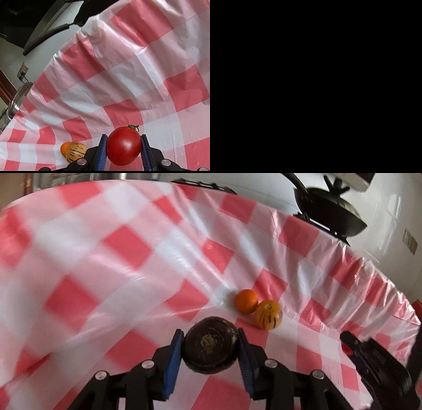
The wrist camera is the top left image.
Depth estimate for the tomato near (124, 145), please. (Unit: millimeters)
about 94 mm

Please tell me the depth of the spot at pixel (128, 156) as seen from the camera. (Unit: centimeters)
about 9.2 cm

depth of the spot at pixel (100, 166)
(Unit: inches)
about 2.8 in

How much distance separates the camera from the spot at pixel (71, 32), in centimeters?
about 79.2 cm

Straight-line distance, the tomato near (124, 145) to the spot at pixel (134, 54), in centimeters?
about 10.4 cm

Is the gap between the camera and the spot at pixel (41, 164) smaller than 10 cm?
nope

